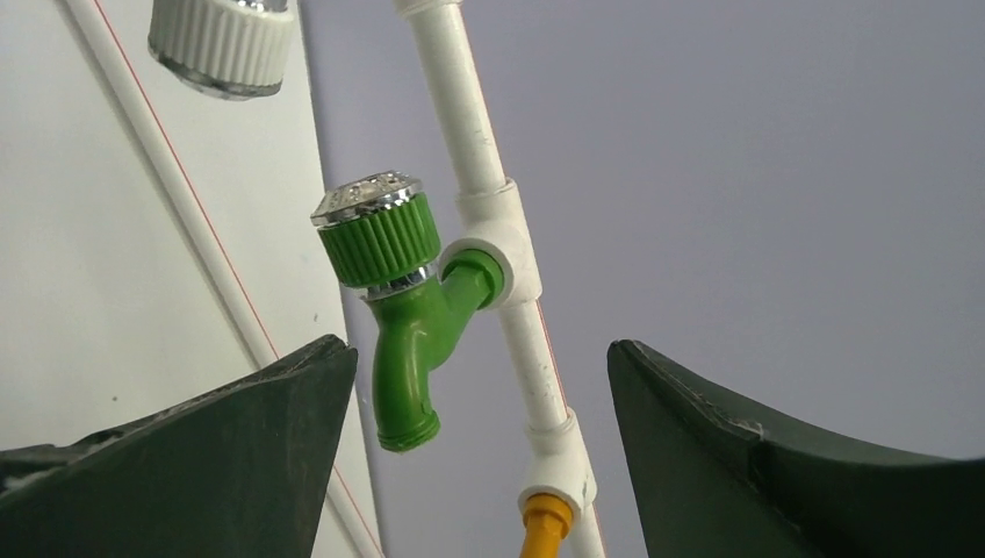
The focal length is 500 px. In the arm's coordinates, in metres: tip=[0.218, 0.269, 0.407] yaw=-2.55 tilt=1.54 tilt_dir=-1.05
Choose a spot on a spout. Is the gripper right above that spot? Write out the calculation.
Spout: pixel (425, 314)
Where the gripper would land: (397, 353)
Error right in the image ~ 0.004 m
Error up in the image ~ 0.015 m
Image right, in the arm's axes = (cos(yaw), sin(yaw)) = (cos(-2.55), sin(-2.55)) = (-0.830, -0.558)
Image up, in the arm's axes = (-sin(yaw), cos(yaw)) = (0.558, -0.830)
Move = error right * image right + error up * image up = 0.004 * (-0.830, -0.558) + 0.015 * (0.558, -0.830) = (0.005, -0.015) m
Goal = tip + move = (0.218, 0.269) + (0.005, -0.015) = (0.223, 0.254) m
Distance to move = sqrt(0.005**2 + (-0.015)**2) = 0.016 m
Lined up (within 0.02 m)? 0.016 < 0.02, so yes
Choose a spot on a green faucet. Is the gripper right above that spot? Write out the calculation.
Green faucet: pixel (374, 221)
Where the gripper would land: (397, 353)
Error right in the image ~ -0.028 m
Error up in the image ~ 0.030 m
Image right, in the arm's axes = (cos(yaw), sin(yaw)) = (cos(-2.55), sin(-2.55)) = (-0.830, -0.558)
Image up, in the arm's axes = (-sin(yaw), cos(yaw)) = (0.558, -0.830)
Move = error right * image right + error up * image up = -0.028 * (-0.830, -0.558) + 0.030 * (0.558, -0.830) = (0.040, -0.009) m
Goal = tip + move = (0.218, 0.269) + (0.040, -0.009) = (0.258, 0.260) m
Distance to move = sqrt(0.040**2 + (-0.009)**2) = 0.041 m
Lined up (within 0.02 m)? 0.041 >= 0.02, so no
